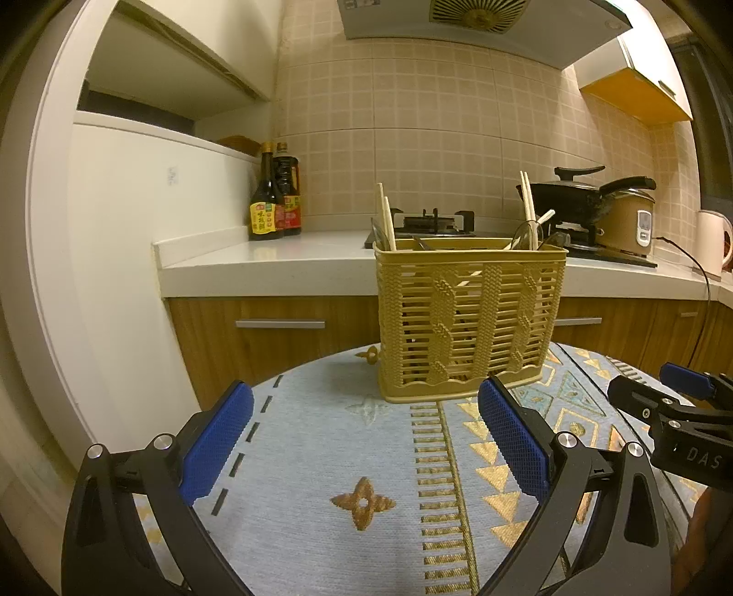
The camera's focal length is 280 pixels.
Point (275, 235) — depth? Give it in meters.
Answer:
It's roughly 0.702 meters from the lens.
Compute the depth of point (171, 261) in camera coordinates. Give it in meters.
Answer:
Depth: 0.405 meters.
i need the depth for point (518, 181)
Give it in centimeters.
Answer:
It's about 84.4 centimeters away.
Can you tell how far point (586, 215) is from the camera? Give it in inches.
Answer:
Somewhere near 21.1 inches.
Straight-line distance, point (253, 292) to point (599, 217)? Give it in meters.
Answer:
I get 0.825 meters.
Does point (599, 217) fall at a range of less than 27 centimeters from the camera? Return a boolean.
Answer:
False
